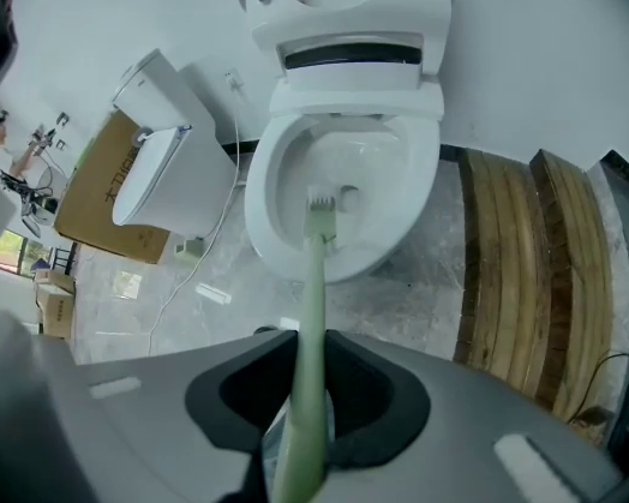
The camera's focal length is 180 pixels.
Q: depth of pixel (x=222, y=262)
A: 781 mm
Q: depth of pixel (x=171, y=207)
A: 587 mm
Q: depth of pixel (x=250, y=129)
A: 759 mm
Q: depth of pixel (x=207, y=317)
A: 723 mm
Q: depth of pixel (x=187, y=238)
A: 832 mm
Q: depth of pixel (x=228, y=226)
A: 829 mm
